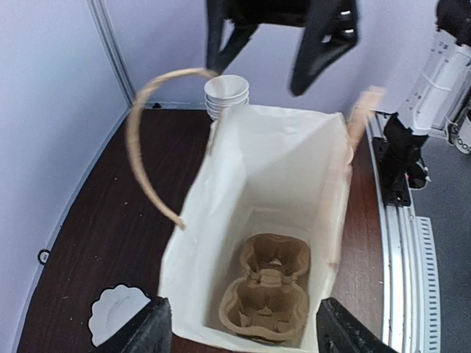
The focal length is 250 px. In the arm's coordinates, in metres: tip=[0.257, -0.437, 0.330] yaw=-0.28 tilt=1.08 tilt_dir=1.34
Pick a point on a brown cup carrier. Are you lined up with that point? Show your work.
Brown cup carrier: at (263, 307)
Going straight down, the gripper lands at: (258, 334)
Gap right in the picture ≈ 0.005 m
Gap up in the picture ≈ 0.043 m
Picture right, in the arm's axes = (cos(yaw), sin(yaw)) = (cos(-0.28), sin(-0.28)) = (0.961, -0.276)
Picture up, in the arm's axes = (-sin(yaw), cos(yaw)) = (0.276, 0.961)
Move = gap right · picture right + gap up · picture up = 0.005 · (0.961, -0.276) + 0.043 · (0.276, 0.961) = (0.017, 0.040) m
Target = tip + move = (0.257, -0.437) + (0.017, 0.040) = (0.274, -0.397) m
Length of the move = √(0.017² + 0.040²) = 0.043 m
Lined up (within 0.02 m)? 0.043 ≥ 0.02, so no
